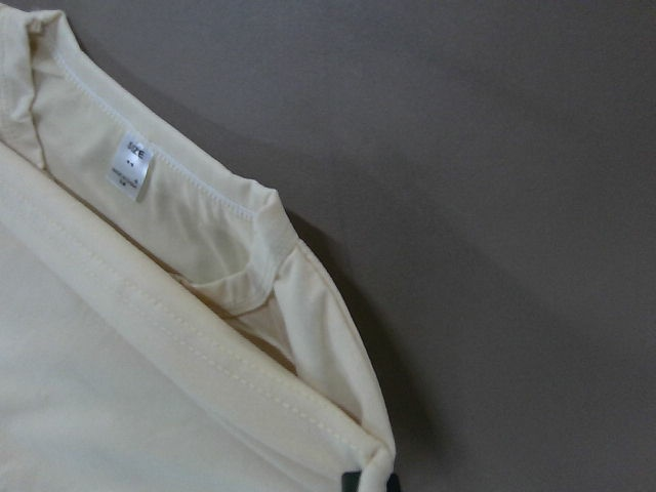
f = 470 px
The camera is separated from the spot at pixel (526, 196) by 7 inches.
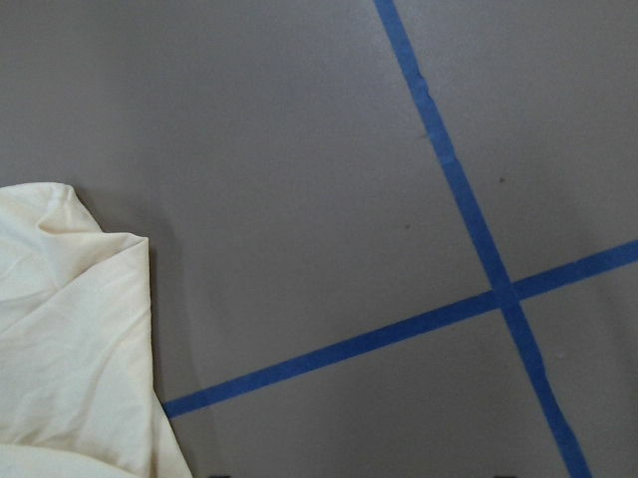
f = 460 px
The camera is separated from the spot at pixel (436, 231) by 10 inches.
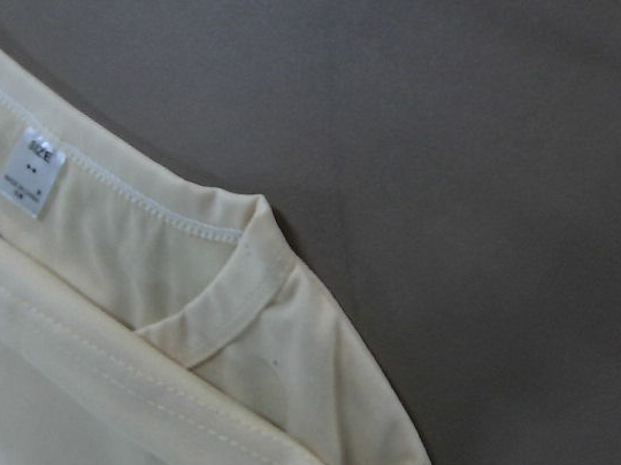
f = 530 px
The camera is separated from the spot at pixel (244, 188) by 7 inches.
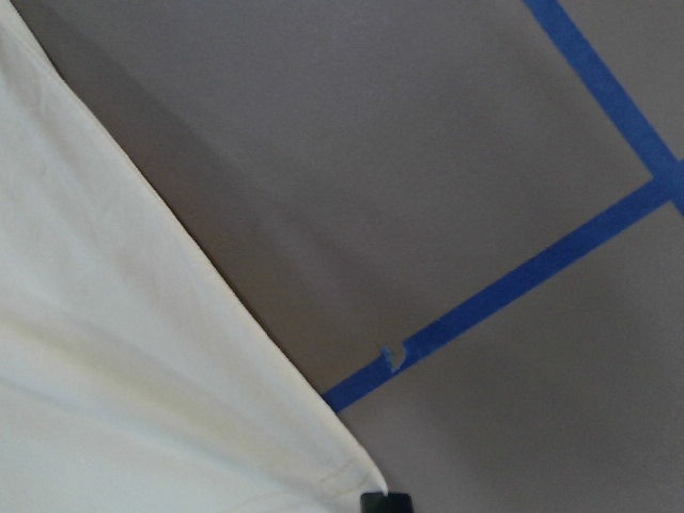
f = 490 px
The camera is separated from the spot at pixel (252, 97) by 8 inches.
